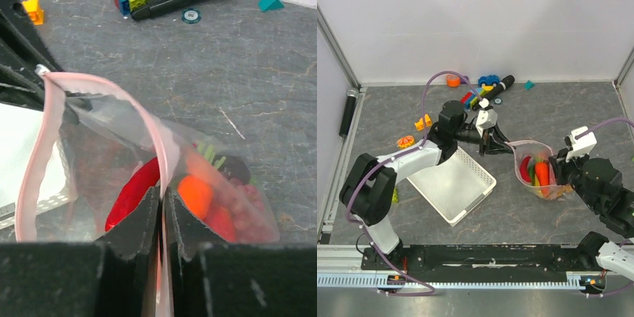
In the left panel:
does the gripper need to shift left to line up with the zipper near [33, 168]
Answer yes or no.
yes
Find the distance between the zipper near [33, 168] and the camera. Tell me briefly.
Depth: 19.4 cm.
